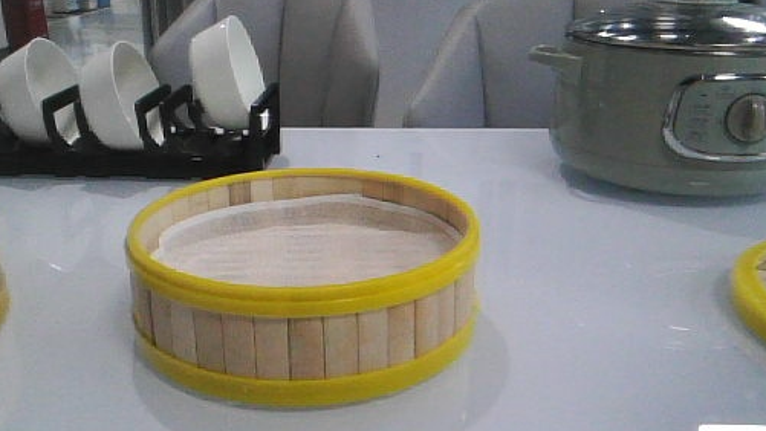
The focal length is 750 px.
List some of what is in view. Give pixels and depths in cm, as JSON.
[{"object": "glass pot lid", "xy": [701, 14], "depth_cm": 69.8}, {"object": "grey electric cooking pot", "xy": [694, 124], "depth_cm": 63.6}]
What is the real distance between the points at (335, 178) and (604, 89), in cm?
27.9
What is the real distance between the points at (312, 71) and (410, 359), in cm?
122.3
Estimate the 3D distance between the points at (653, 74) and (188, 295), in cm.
46.6
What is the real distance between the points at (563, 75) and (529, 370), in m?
0.375
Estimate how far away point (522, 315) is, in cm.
50.2
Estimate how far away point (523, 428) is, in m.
0.390
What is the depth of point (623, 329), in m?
0.487
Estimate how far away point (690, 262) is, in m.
0.583
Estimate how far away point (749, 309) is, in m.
0.467
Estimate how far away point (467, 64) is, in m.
1.067
